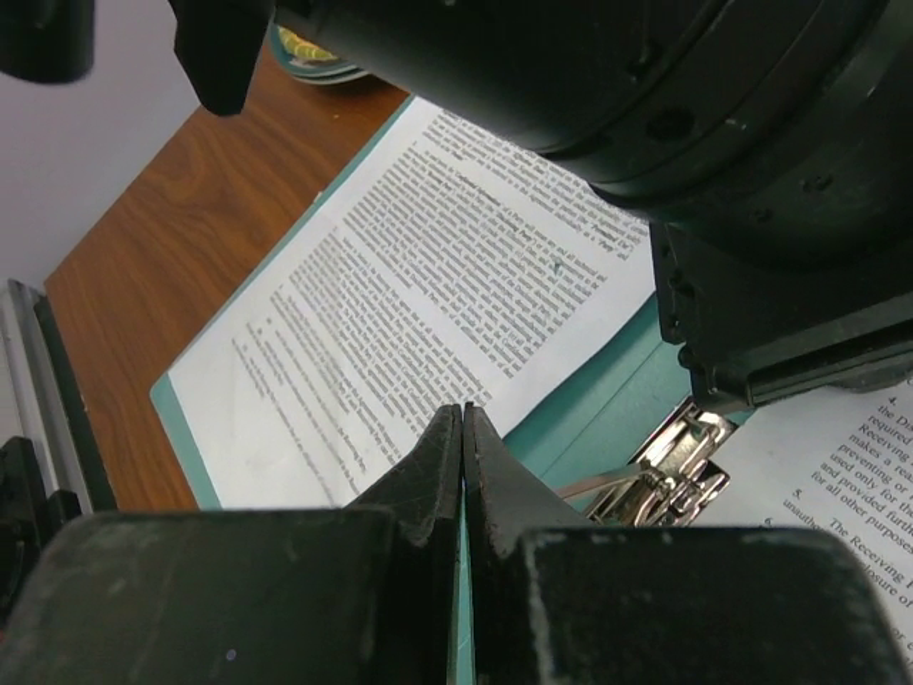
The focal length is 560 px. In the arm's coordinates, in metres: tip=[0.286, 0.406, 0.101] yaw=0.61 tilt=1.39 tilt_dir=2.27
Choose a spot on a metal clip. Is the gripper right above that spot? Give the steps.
Metal clip: at (672, 457)
Where the gripper would land: (556, 488)
Error right in the image ≈ 0.043 m
Error up in the image ≈ 0.006 m
Image right, in the arm's axes = (cos(yaw), sin(yaw)) = (cos(0.61), sin(0.61)) = (0.820, 0.573)
Image up, in the arm's axes = (-sin(yaw), cos(yaw)) = (-0.573, 0.820)
Move = error right · image right + error up · image up = 0.043 · (0.820, 0.573) + 0.006 · (-0.573, 0.820) = (0.032, 0.030) m
New position = tip + move = (0.286, 0.406) + (0.032, 0.030) = (0.318, 0.436) m
Length of the move = √(0.032² + 0.030²) = 0.044 m
Lined up (within 0.02 m)? 0.044 ≥ 0.02, so no
